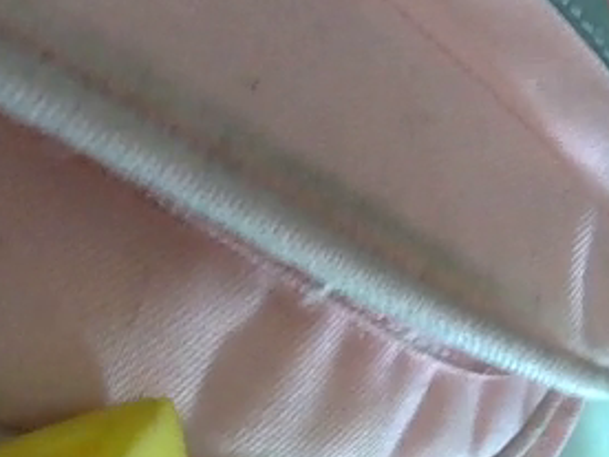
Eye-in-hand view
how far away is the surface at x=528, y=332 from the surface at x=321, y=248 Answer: Estimated: 4.2cm.
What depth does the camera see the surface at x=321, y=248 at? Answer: About 10.0cm from the camera.
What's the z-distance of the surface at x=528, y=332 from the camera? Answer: Estimated at 12.7cm.
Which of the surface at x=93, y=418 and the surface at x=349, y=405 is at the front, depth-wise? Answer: The surface at x=93, y=418 is closer.
